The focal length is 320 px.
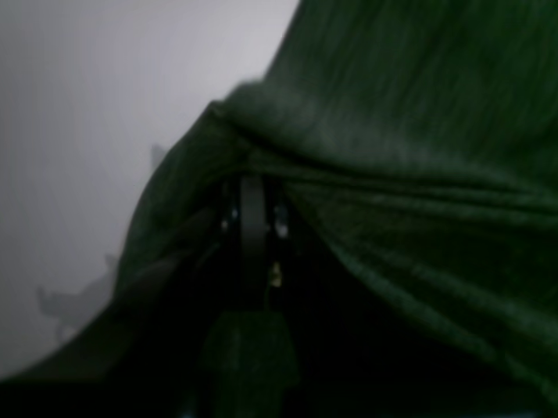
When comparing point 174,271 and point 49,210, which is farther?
point 49,210

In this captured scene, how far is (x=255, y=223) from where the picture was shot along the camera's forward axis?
0.097m

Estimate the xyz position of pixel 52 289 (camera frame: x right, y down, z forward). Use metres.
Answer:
(-0.114, 0.041, 0.149)

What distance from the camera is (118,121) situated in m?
0.137

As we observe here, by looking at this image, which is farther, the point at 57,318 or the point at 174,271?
the point at 57,318

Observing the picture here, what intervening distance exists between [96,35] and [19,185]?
8.0 centimetres

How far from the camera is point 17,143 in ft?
0.454

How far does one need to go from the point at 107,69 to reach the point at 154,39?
0.025m

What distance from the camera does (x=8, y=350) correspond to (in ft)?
0.519

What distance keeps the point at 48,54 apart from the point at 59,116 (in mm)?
27

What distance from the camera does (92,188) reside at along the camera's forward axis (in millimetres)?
140

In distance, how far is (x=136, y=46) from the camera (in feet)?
0.439

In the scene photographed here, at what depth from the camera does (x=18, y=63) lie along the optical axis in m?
0.131

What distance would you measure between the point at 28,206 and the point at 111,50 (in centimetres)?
8.5

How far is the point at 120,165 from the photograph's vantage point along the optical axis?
5.48 inches

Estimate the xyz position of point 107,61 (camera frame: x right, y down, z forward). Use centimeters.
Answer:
(-7.6, -6.5, 13.4)

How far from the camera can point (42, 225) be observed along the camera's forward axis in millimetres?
144

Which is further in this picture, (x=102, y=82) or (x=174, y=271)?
(x=102, y=82)

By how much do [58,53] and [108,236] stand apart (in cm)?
8.4

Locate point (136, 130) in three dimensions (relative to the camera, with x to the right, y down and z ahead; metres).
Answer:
(-0.065, -0.036, 0.139)

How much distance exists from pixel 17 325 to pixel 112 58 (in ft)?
0.481
